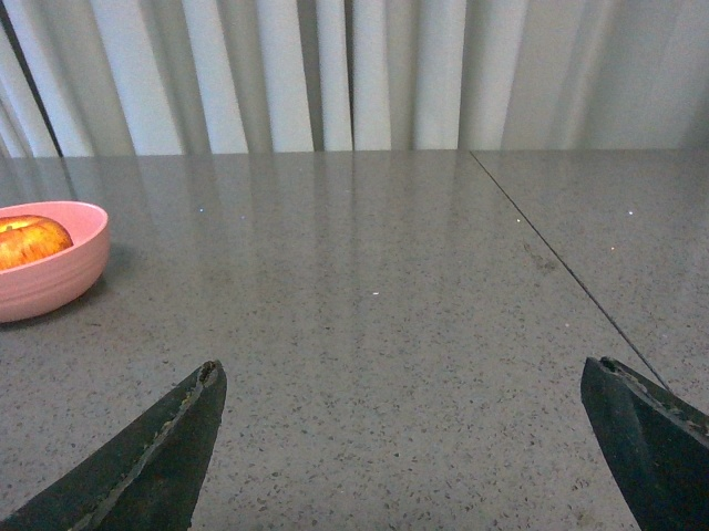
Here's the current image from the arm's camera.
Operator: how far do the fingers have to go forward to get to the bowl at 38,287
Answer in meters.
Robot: 0.171
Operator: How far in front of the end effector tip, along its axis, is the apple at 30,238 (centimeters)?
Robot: 21.1
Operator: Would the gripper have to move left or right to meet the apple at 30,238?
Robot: left
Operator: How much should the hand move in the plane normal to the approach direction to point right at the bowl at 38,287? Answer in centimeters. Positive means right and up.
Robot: (-22.0, -8.6)
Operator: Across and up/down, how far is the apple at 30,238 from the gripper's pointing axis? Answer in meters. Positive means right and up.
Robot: (-0.246, -0.069)
